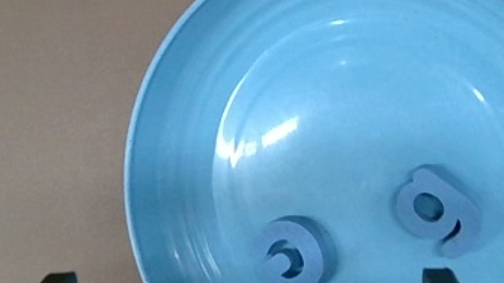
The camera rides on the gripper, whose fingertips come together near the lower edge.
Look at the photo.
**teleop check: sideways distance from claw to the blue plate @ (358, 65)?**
3.9cm to the right

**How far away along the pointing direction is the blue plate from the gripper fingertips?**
7.6cm

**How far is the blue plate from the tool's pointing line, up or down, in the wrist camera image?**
5.2cm up

